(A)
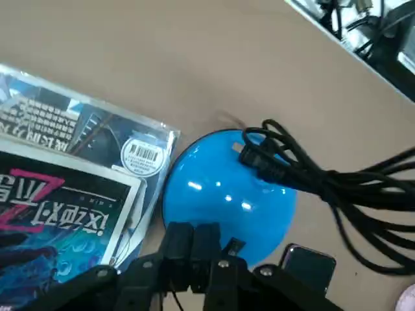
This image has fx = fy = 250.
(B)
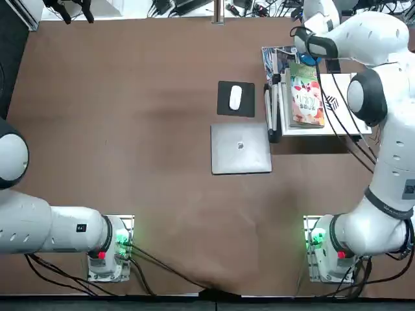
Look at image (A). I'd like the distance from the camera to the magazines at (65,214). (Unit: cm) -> About 18.1 centimetres.
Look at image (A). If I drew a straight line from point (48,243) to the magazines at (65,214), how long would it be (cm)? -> About 2.4 centimetres.
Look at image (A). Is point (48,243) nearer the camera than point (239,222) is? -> Yes.
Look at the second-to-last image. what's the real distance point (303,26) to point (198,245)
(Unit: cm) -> About 25.3 centimetres.
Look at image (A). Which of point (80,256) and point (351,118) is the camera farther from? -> Point (351,118).
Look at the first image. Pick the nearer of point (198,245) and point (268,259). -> Point (198,245).
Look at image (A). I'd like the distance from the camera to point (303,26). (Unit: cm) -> About 26.3 centimetres.
